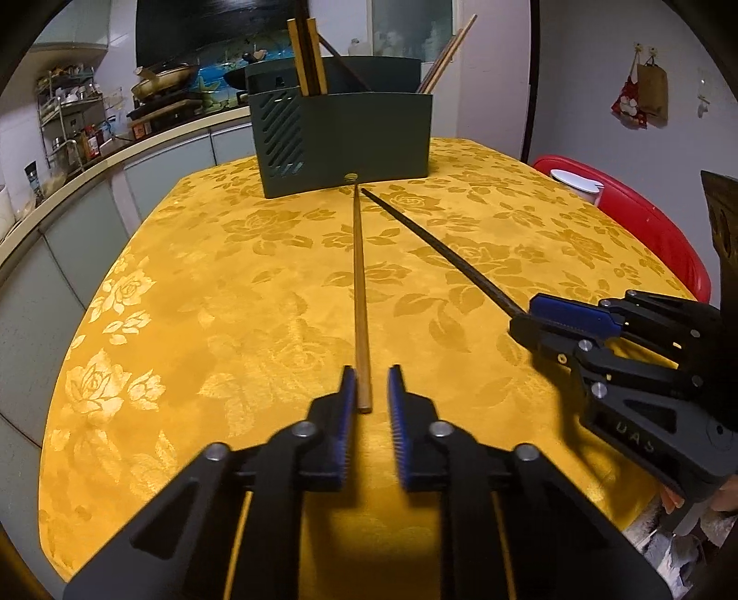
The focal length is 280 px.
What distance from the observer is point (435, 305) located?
0.168m

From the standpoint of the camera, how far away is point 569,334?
11.2 centimetres

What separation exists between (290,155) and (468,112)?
2.419 feet

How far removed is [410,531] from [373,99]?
13.98 inches

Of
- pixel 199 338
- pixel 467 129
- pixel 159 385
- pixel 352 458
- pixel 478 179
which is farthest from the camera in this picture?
pixel 467 129

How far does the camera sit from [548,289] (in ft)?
0.586

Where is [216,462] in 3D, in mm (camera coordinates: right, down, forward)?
(-42, 43, 62)

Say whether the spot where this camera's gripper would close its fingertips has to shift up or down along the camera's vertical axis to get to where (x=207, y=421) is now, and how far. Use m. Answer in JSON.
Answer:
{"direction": "down", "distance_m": 0.021}

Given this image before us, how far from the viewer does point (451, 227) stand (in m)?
0.239

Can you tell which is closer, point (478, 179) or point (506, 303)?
point (506, 303)

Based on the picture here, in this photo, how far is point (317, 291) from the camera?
18.0 centimetres

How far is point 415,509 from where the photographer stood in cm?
8.8

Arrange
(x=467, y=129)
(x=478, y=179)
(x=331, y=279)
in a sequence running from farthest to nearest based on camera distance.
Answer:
(x=467, y=129) → (x=478, y=179) → (x=331, y=279)

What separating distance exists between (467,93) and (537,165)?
0.307m

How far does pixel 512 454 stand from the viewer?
0.067 meters

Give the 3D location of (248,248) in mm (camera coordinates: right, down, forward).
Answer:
(-101, -50, 223)

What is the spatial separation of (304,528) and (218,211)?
32.4 centimetres

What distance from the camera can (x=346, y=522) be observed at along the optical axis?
85 millimetres

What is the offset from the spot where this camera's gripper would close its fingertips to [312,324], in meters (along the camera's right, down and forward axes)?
(-0.031, -0.025, 0.029)

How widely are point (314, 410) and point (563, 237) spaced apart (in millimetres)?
281

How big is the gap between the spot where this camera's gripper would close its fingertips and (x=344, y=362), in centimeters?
1.7

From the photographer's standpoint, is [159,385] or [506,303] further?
[506,303]

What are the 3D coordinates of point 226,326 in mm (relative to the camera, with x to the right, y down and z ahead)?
(-87, 12, 159)

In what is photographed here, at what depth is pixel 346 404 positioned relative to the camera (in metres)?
0.098

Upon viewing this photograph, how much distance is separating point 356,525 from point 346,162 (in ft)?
1.087

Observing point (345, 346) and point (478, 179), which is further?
point (478, 179)

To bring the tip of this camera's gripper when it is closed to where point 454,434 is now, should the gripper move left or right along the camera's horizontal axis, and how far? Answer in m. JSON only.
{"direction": "right", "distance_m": 0.026}
